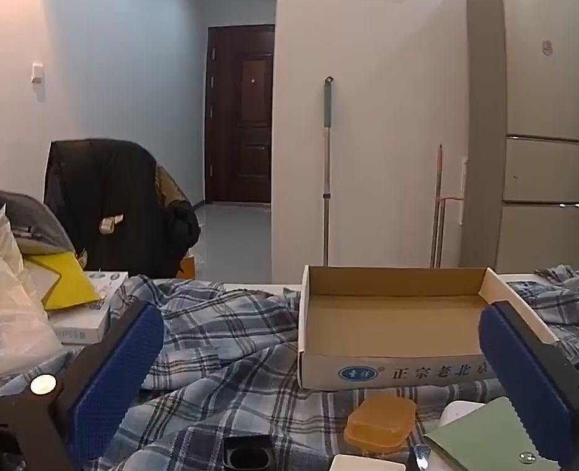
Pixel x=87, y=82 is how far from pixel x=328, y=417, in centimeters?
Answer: 244.7 cm
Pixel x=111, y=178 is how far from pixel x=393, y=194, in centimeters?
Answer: 124.4 cm
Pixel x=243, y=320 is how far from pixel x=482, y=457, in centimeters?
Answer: 27.5 cm
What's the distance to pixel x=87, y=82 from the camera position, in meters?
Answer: 2.028 m
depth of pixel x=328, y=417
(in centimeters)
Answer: 27.1 cm
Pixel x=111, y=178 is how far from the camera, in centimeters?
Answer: 136.6 cm
